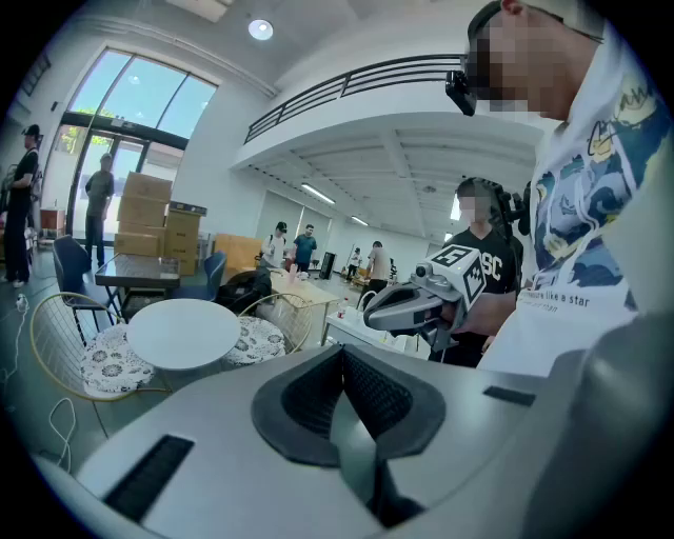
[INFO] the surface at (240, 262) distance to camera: 4.14 metres
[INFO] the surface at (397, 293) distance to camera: 0.23 metres
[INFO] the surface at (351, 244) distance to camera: 6.05 metres
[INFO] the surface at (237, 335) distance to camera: 0.58 metres
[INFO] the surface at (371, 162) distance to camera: 2.35 metres
